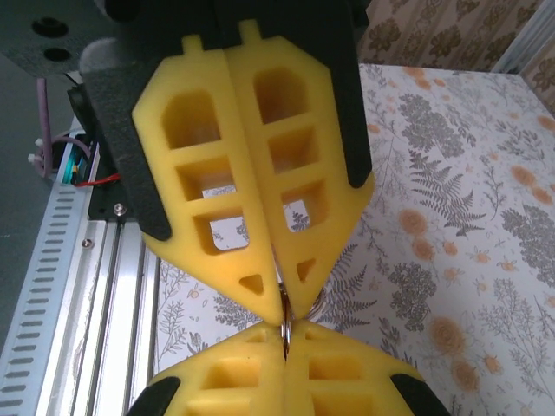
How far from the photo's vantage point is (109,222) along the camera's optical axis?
0.388 m

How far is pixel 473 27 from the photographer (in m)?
0.694

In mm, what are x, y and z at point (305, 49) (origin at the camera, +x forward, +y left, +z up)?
(66, -5, 31)

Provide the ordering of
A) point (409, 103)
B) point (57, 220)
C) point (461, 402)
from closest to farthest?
point (461, 402) < point (57, 220) < point (409, 103)

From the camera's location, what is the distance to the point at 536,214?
0.497 m

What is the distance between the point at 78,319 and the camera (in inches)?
12.89

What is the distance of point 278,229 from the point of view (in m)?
0.075

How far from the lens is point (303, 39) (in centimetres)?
6.5

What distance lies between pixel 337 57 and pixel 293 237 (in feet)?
0.127

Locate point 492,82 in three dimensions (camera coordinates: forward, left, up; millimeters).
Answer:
(685, -436, 256)

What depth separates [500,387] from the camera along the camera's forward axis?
35.1 centimetres

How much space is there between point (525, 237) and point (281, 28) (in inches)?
21.10

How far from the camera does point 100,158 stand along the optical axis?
423 mm

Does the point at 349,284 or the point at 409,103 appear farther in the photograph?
the point at 409,103

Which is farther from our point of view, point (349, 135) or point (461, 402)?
point (461, 402)

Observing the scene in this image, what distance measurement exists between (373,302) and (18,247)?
1.281 feet

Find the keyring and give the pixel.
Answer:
(287, 317)

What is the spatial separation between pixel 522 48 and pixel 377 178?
547 mm
